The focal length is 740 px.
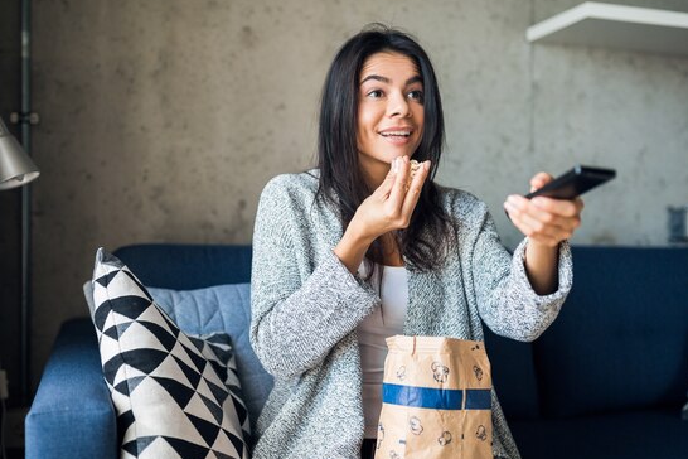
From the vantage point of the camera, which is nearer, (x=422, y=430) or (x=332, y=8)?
(x=422, y=430)

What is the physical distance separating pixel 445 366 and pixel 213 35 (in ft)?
4.89

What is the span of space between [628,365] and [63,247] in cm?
165

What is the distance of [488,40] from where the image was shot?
8.44 ft

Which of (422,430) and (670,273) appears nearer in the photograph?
(422,430)

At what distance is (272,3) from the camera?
2302 mm

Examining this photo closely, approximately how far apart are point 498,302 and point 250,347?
63 centimetres

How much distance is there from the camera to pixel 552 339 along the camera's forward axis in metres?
2.06

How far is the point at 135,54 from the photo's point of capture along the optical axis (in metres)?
2.16

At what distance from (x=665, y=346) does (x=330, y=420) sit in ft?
4.14

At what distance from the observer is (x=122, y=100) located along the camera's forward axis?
216 cm

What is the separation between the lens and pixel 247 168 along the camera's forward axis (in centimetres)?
228

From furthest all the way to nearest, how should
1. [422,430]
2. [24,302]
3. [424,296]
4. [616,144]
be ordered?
[616,144], [24,302], [424,296], [422,430]

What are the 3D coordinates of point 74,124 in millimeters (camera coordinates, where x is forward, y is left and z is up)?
(2113, 772, 302)

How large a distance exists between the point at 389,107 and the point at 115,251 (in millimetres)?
935

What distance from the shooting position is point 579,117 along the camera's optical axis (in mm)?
2714

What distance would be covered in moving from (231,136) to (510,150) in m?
1.00

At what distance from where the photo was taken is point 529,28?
8.57ft

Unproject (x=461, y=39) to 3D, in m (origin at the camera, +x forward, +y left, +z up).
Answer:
(2.54, -0.40, 0.65)

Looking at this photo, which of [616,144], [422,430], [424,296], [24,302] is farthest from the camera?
[616,144]

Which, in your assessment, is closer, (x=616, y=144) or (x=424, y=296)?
(x=424, y=296)

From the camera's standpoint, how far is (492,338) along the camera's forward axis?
6.47 ft

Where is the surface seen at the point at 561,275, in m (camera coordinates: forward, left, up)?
(1.27, -0.37, -0.08)
